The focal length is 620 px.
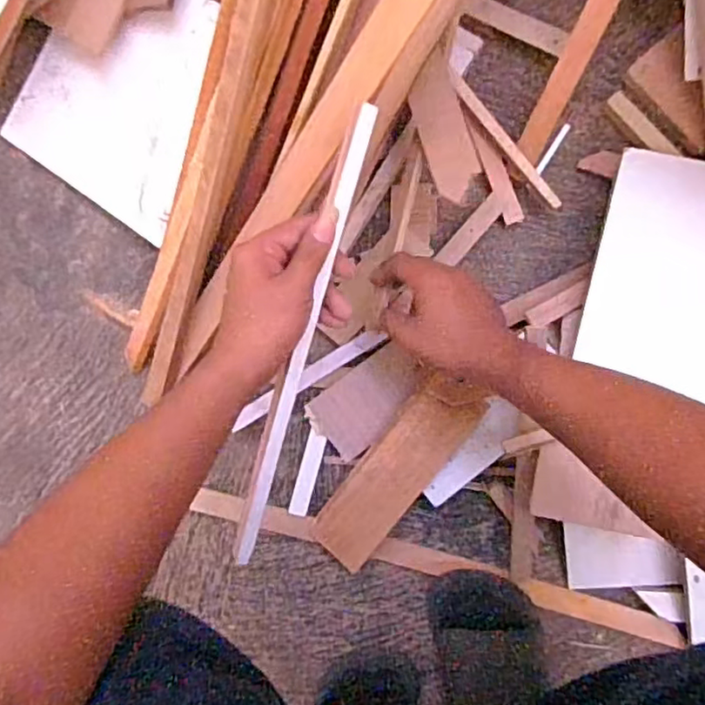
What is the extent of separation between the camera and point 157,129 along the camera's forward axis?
2.189 feet

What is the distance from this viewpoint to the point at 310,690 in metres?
0.675

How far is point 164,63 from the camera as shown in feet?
2.145

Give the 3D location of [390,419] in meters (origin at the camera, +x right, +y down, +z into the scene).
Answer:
(0.041, 0.072, 0.665)

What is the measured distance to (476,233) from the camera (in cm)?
66.8

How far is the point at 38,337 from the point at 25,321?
24 mm

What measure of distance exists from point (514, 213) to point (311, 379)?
0.284 m

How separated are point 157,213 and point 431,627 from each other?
0.546 m

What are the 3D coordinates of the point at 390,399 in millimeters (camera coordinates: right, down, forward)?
(41, 50, 663)

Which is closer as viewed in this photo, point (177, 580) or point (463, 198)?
point (463, 198)

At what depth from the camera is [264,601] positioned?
700 mm

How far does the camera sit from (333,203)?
458mm

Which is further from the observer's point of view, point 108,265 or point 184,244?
point 108,265

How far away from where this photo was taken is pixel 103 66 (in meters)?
0.671

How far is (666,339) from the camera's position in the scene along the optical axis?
58.7 centimetres

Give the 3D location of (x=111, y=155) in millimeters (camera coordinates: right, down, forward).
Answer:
(-265, -217, 681)

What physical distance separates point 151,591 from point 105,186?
0.458 metres

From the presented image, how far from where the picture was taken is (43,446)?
2.353 ft

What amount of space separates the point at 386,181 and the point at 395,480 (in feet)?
1.050

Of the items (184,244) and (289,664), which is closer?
(184,244)

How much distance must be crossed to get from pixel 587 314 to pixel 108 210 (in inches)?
20.71
